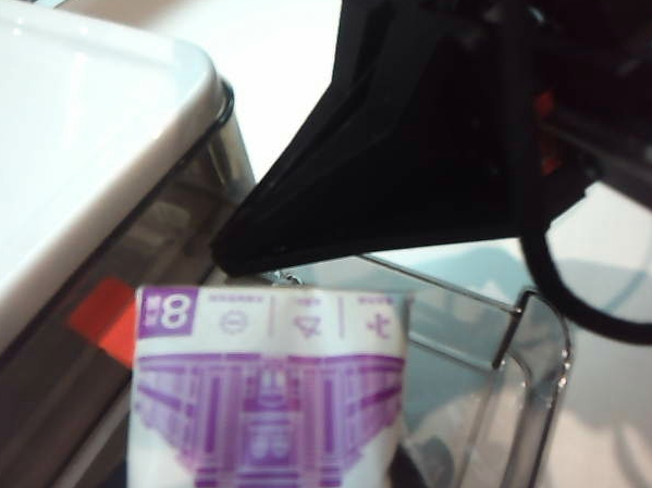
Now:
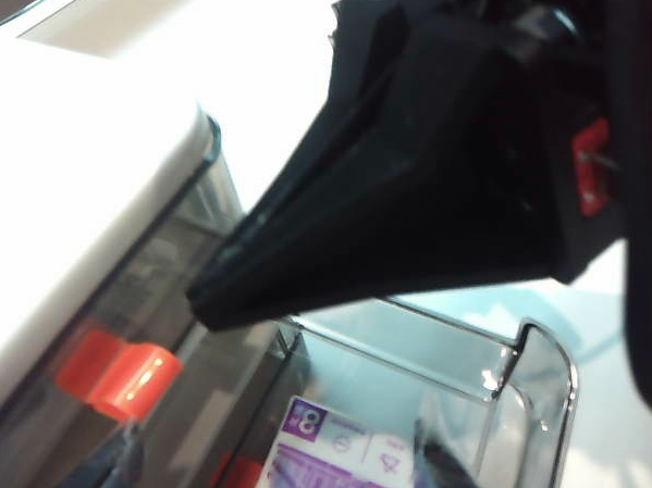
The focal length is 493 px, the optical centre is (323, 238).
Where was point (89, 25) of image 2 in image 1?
[105, 12]
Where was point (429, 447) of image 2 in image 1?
on the gripper
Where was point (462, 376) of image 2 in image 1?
[461, 344]
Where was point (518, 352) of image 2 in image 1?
[517, 319]
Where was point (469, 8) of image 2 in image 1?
moved
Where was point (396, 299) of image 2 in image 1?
[398, 272]
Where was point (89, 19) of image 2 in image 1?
[105, 6]
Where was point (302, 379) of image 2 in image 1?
hidden
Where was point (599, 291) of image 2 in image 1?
[598, 266]
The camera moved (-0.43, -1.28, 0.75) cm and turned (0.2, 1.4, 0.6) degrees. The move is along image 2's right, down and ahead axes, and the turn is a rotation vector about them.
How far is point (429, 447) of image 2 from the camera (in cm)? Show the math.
Same point in image 1: it moves with the camera, so can't triangulate
Depth ~ 8.8 cm
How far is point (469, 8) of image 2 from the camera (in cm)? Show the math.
Same point in image 1: it moved, so can't triangulate
Depth ~ 10.6 cm
